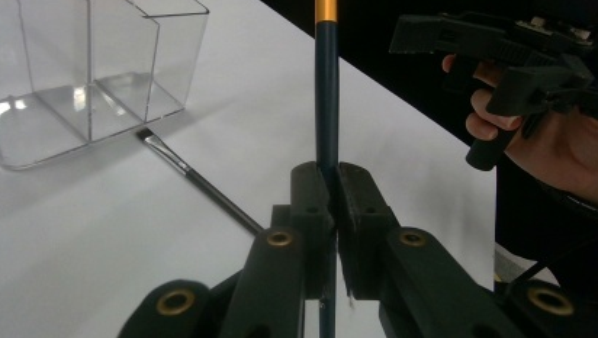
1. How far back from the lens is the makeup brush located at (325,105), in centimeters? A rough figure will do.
9 cm or so.
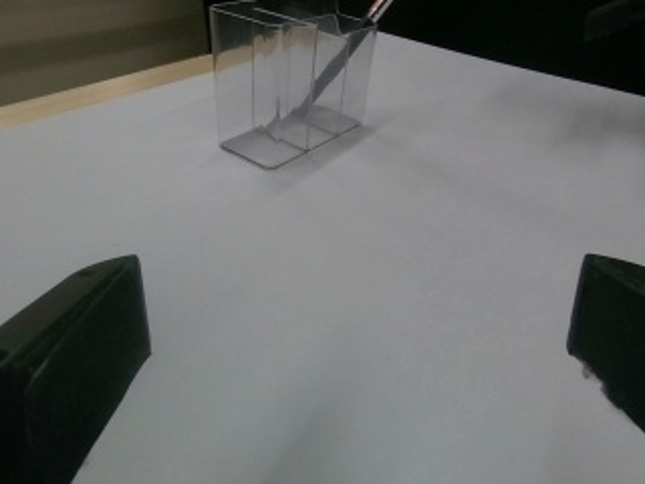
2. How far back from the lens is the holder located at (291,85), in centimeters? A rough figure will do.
30 cm or so.
